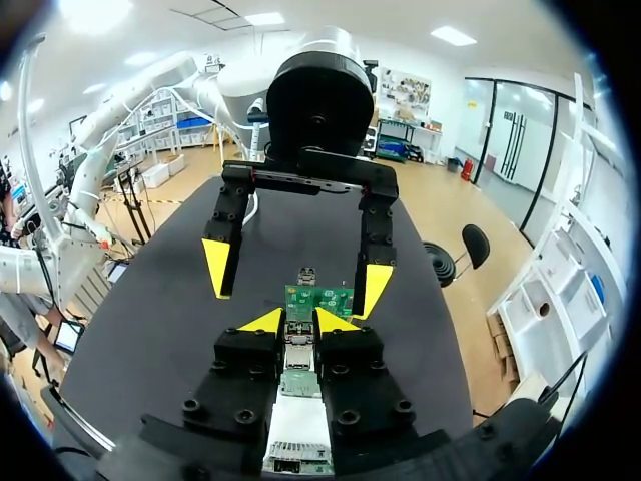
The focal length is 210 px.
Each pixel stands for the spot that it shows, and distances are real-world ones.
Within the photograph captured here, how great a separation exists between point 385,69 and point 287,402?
13.983ft

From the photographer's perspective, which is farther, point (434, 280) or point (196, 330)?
point (434, 280)

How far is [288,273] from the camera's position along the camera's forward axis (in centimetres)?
38.6

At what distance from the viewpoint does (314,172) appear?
5.85 inches

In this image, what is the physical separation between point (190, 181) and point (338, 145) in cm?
293.7

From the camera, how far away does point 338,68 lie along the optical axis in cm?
8.7

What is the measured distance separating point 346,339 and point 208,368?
259mm

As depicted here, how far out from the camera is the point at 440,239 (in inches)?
66.33

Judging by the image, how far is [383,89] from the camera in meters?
2.977

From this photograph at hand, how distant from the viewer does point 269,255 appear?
1.378ft

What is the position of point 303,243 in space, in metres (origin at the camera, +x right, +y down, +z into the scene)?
(-0.006, 0.020, 0.455)

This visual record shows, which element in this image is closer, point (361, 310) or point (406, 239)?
point (361, 310)

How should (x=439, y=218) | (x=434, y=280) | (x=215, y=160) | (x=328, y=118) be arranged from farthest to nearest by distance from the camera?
(x=215, y=160)
(x=439, y=218)
(x=434, y=280)
(x=328, y=118)

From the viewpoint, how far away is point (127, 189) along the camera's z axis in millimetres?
1291

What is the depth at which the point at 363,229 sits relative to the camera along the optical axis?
14.9cm

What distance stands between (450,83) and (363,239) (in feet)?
15.617

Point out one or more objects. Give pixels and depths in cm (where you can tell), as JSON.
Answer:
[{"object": "green card", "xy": [318, 297], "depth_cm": 18.8}, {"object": "small metal optical module", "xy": [298, 340]}]

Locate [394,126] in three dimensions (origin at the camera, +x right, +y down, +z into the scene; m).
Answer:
(1.576, -1.933, 3.244)
